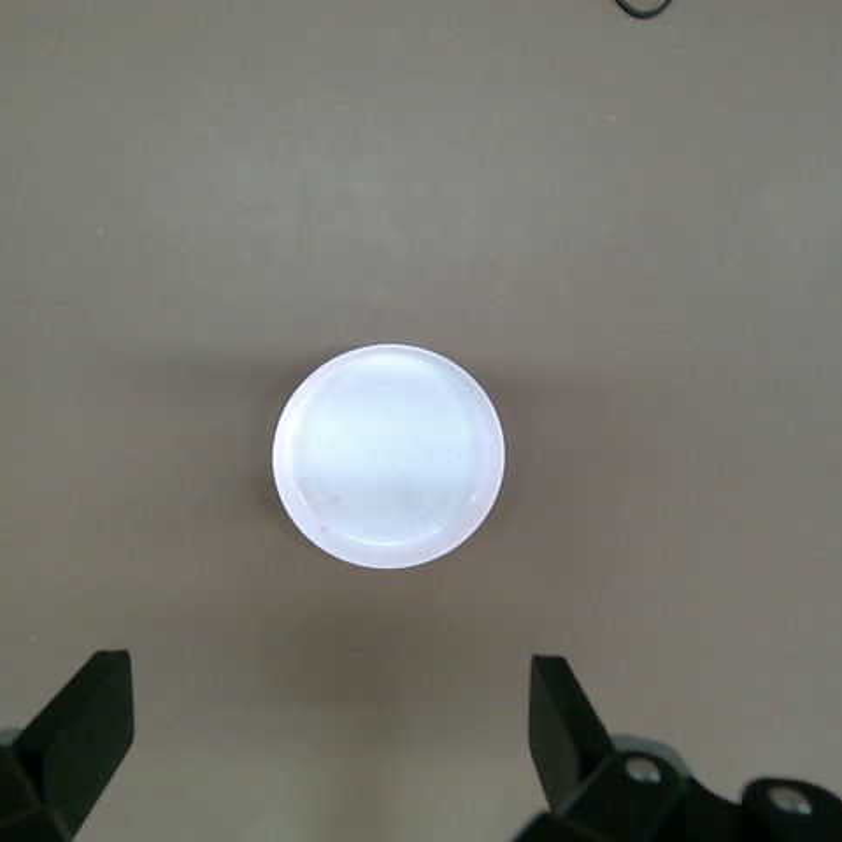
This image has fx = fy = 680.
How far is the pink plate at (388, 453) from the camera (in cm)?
54.7
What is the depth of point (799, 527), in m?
0.579
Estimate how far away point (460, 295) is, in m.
0.534
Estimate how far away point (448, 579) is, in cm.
57.9
